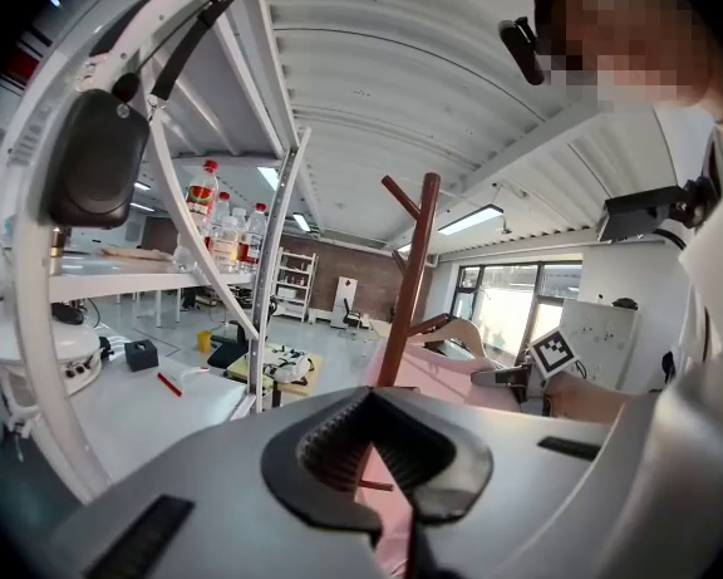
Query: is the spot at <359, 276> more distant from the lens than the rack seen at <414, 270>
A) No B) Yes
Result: B)
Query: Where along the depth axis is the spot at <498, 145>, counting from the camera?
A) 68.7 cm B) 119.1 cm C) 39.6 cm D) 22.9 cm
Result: B)
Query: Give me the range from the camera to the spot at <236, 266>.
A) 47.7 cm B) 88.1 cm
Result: A)
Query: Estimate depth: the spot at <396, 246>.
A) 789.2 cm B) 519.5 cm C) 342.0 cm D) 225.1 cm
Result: B)
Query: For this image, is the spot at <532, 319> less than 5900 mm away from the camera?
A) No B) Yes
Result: B)
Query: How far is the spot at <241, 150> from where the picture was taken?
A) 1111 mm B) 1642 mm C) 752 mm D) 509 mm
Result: D)
